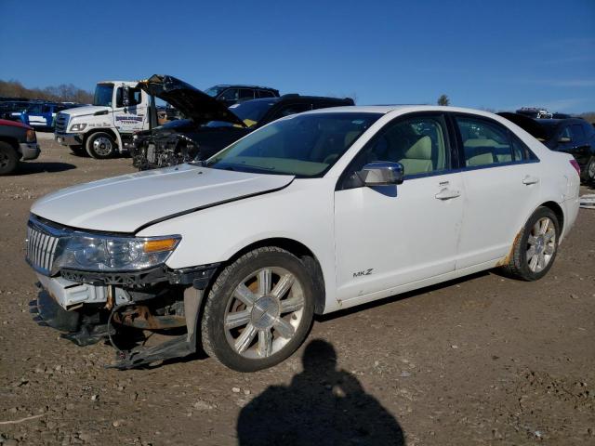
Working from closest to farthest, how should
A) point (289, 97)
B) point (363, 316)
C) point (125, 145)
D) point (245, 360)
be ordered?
point (245, 360), point (363, 316), point (289, 97), point (125, 145)

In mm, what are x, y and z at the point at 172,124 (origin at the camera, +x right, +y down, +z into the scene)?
(-2420, -1898, 9867)

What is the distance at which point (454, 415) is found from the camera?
2789 mm

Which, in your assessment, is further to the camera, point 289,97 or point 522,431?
point 289,97

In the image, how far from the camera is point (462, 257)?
13.8ft

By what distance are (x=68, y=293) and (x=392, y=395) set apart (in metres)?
1.95

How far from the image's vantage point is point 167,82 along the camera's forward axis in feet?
27.7

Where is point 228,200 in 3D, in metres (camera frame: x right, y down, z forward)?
(-0.41, -0.14, 3.05)

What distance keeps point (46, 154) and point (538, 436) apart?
19.0 m

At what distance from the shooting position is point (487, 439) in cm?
259

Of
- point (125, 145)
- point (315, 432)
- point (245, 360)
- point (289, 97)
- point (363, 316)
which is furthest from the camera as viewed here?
point (125, 145)

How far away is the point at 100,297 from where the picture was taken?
295cm

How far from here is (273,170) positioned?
370 cm

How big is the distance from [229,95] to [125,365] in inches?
587

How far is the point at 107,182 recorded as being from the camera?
3643 millimetres

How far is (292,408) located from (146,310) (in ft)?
3.36

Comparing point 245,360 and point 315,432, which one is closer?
point 315,432

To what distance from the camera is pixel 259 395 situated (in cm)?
297

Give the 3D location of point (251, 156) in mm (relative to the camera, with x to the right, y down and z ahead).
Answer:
(-375, -542, 4156)

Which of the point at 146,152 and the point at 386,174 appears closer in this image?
the point at 386,174

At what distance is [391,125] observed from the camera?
12.8ft

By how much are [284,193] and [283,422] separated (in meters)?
1.35

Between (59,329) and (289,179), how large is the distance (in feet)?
5.62
